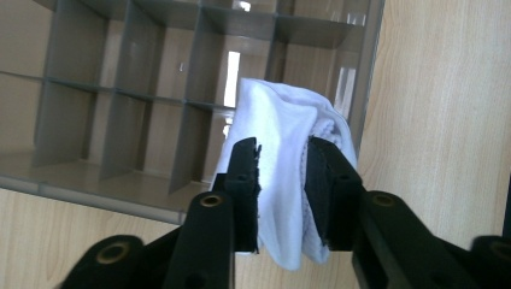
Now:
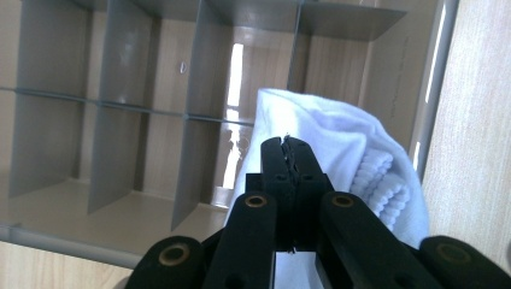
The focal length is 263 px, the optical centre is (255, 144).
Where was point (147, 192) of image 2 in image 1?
[147, 171]
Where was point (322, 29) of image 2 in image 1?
[295, 38]
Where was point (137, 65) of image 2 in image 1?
[145, 63]
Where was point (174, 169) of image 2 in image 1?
[171, 151]
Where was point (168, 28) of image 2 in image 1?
[171, 35]
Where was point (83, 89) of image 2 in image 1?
[97, 83]
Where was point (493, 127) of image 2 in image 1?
[431, 119]
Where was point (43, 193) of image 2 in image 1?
[60, 167]
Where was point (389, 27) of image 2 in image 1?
[345, 37]
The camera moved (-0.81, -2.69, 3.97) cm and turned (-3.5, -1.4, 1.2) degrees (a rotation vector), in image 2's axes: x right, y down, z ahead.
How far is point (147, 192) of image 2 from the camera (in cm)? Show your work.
Match in image 1: (147, 171)
Lens distortion: small
Without the rotation = (147, 171) rotated by (3.5, 1.4, -1.2) degrees = (155, 157)
Parallax in y = 157 − 192 = -35 px
Pixels from centre = 157 − 144 = 13 px
Depth = (focal length × move down − pixels from centre × move ahead) ÷ parallax = (263 × (-2.69) − 13 × 3.97) ÷ (-35) = (-707.47 − 51.61) ÷ (-35) = -759.08 ÷ (-35) = 21.7 cm
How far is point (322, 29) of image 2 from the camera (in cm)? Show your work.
Match in image 1: (295, 38)
Lens distortion: small
Without the rotation = (295, 38) rotated by (3.5, 1.4, -1.2) degrees = (300, 17)
Parallax in x = 300 − 322 = -22 px
Pixels from centre = 300 − 255 = 45 px
Depth = (focal length × move right − pixels from centre × move ahead) ÷ parallax = (263 × (-0.81) − 45 × 3.97) ÷ (-22) = (-213.03 − 178.65) ÷ (-22) = -391.68 ÷ (-22) = 17.8 cm
